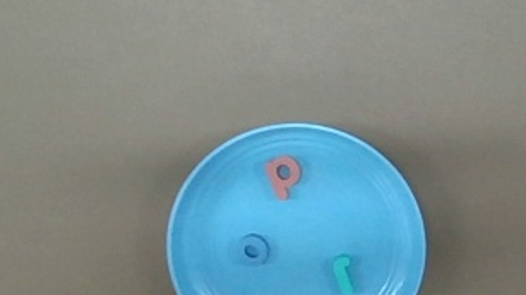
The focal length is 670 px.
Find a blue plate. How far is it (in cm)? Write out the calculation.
Pixel: (295, 225)
Opposite edges: (168, 246), (425, 246)
Size in pixels = 425 - 168 = 257 px
True size: about 19.6 cm
Depth = focal length * true size / size in pixels = 670 * 19.6 / 257 = 51.1 cm
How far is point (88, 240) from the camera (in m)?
0.534
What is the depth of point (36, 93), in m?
0.509
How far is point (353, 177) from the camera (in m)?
0.511
